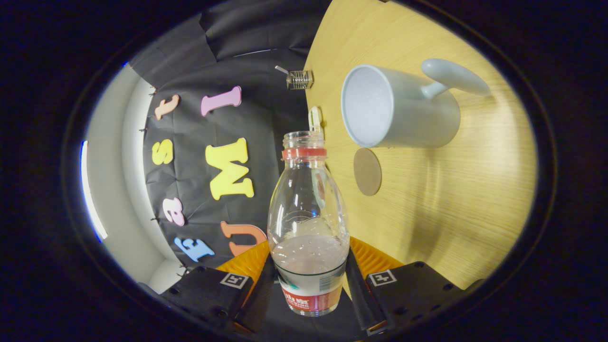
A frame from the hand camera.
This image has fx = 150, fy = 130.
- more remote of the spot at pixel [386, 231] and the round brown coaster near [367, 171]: the round brown coaster near [367, 171]
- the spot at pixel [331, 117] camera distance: 14.7 inches
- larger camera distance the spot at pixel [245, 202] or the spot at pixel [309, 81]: the spot at pixel [245, 202]
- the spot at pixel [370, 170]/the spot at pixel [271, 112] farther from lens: the spot at pixel [271, 112]
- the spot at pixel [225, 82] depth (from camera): 26.1 inches
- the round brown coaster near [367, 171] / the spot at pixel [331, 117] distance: 8.1 inches
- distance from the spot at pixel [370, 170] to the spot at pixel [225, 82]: 38.1 inches
